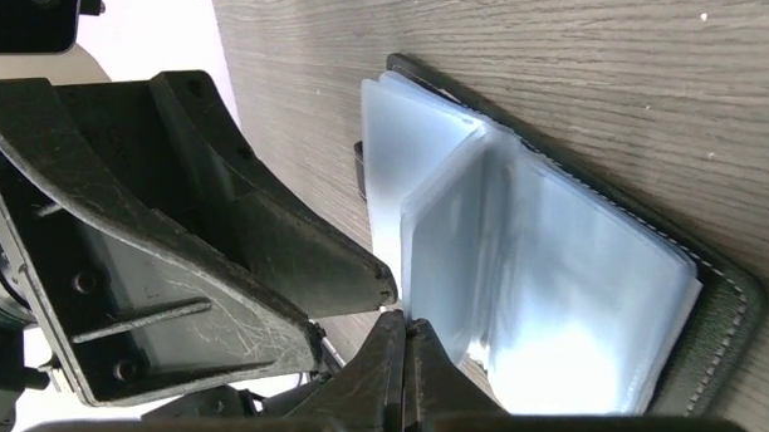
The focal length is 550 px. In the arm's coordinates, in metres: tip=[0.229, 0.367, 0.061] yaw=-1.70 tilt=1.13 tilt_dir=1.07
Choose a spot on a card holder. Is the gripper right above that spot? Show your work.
Card holder: at (724, 319)
Going straight down, the gripper lands at: (518, 294)
Gap right in the picture ≈ 0.057 m
Gap up in the picture ≈ 0.026 m (measured parallel to the ground, though from here the point appears below the landing spot)
Picture right, in the arm's axes = (cos(yaw), sin(yaw)) = (cos(-1.70), sin(-1.70)) = (-0.129, -0.992)
Picture up, in the arm's axes = (-sin(yaw), cos(yaw)) = (0.992, -0.129)
Move = gap right × picture right + gap up × picture up = 0.057 × (-0.129, -0.992) + 0.026 × (0.992, -0.129) = (0.018, -0.060) m
New position = tip + move = (0.229, 0.367) + (0.018, -0.060) = (0.247, 0.307) m
Length of the move = √(0.018² + (-0.060)²) = 0.063 m
Lined up (within 0.02 m)? 0.063 ≥ 0.02, so no
